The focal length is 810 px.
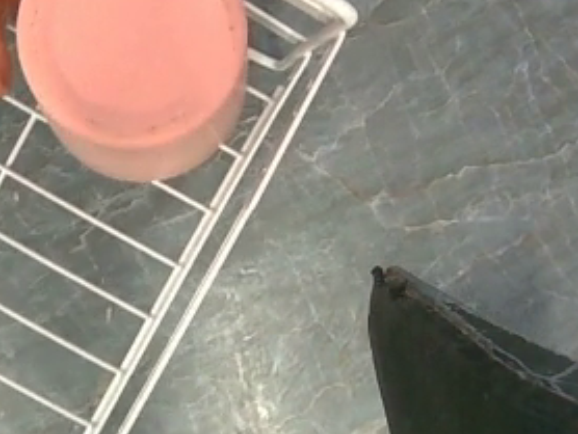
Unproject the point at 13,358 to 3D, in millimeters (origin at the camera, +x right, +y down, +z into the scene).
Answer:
(-133, 69, 378)

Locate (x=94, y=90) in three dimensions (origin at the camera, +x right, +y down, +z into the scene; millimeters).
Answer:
(-51, -33, 206)

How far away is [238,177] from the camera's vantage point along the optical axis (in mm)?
385

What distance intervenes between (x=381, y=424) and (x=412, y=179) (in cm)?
12.0

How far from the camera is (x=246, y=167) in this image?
38.7 centimetres

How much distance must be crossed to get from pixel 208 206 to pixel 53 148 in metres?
0.079

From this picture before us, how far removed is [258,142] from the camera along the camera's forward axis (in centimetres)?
38.5

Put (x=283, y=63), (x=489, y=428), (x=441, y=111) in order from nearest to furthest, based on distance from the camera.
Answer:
(x=489, y=428) < (x=283, y=63) < (x=441, y=111)

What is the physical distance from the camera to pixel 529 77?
40.7 centimetres

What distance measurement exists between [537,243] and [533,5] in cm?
11.4

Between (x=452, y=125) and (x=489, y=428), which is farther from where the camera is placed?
(x=452, y=125)

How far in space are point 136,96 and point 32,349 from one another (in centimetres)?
21.3

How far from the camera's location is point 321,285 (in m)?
0.399

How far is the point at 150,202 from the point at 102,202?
23 mm

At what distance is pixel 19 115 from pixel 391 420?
0.923ft

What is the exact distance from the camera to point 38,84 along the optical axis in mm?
205

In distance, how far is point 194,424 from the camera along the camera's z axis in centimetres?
39.4

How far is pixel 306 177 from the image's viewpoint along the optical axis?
394mm

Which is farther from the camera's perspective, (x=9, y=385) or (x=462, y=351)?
(x=9, y=385)

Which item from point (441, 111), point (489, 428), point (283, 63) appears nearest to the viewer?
point (489, 428)

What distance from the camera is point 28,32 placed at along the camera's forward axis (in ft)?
0.666

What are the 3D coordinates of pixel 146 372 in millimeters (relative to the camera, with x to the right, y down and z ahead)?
(-69, 76, 389)
